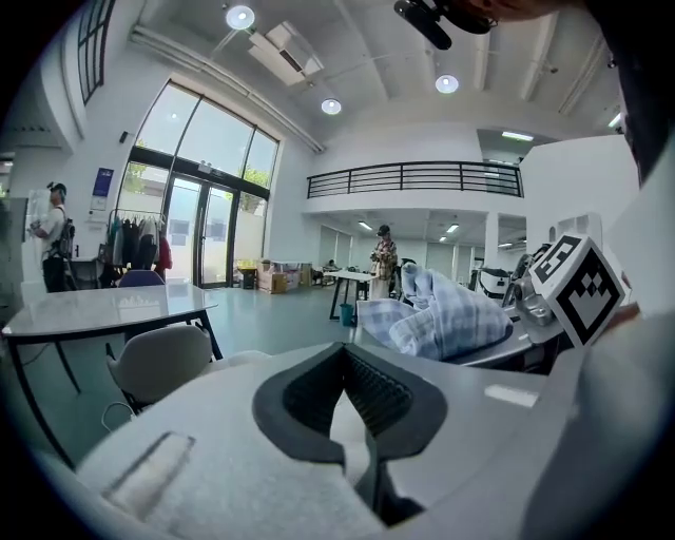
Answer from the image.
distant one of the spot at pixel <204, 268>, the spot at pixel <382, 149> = spot at pixel <382, 149>
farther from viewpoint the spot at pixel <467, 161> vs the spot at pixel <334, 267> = spot at pixel <334, 267>
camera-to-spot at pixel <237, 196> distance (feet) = 11
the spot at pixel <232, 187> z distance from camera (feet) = 10
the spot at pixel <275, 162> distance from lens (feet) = 13
